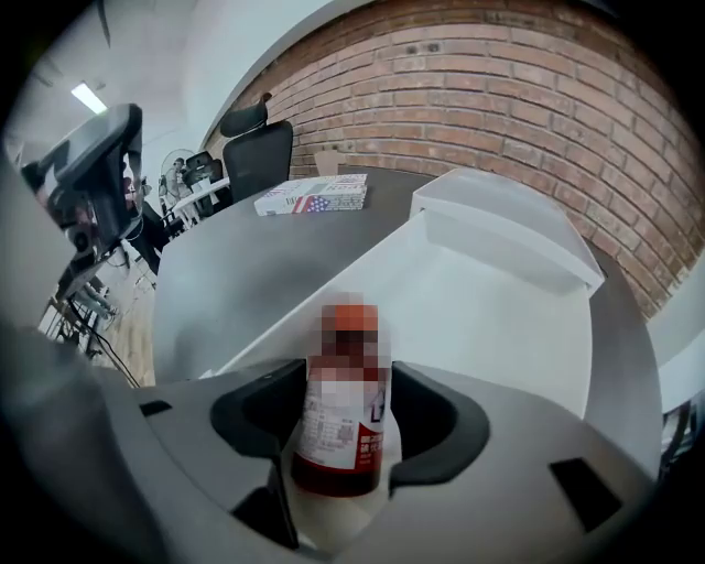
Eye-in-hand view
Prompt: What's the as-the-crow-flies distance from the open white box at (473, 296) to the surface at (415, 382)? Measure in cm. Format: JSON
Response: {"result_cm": 11.9}

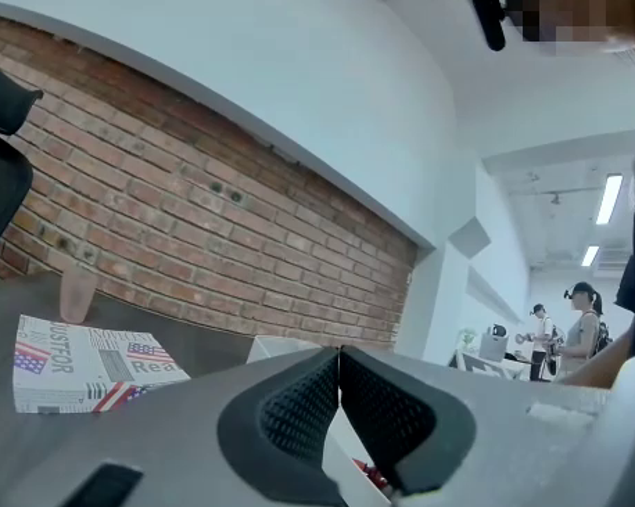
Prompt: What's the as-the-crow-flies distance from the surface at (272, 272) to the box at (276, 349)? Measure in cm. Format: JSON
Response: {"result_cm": 35.4}

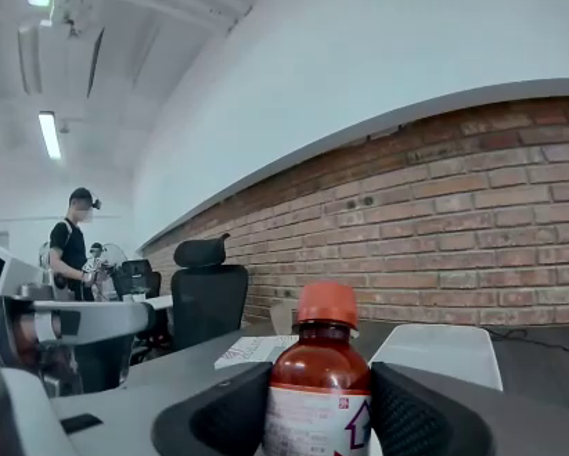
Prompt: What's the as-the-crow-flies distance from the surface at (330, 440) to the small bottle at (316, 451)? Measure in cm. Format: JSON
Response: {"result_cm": 0.7}

